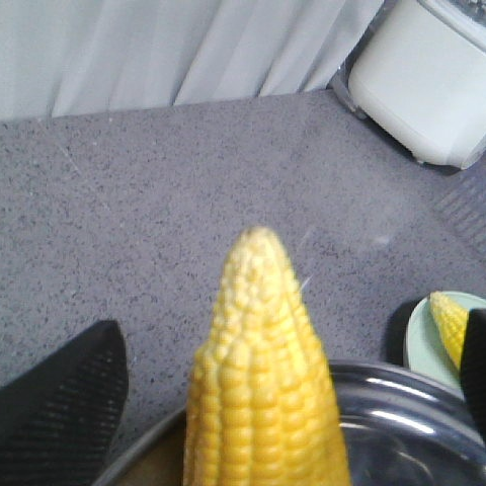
Which side should I shove the white plate @ (427, 358) from, left or right, so it slides out of the frame across the more distant side edge?
=> right
A puck slides from the white plate @ (427, 358) horizontally toward the left border of the image. Will it go over the image's central vertical line?
=> yes
